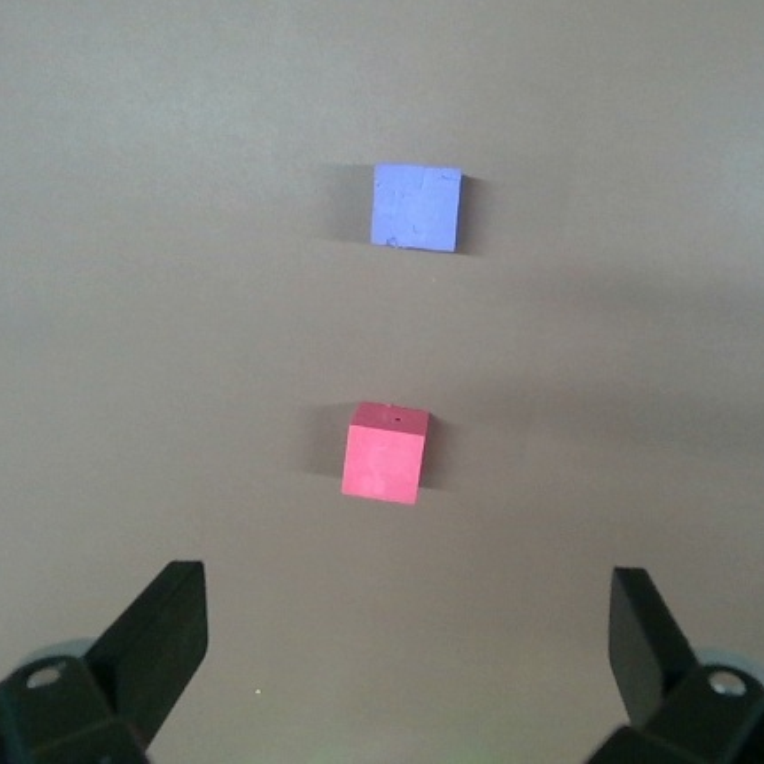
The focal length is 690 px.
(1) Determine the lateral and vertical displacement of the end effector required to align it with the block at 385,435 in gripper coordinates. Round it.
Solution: Go 4 cm left and 4 cm down.
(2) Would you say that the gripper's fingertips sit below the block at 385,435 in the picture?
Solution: Yes.
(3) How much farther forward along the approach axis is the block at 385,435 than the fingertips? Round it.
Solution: The block at 385,435 is 37 cm ahead.
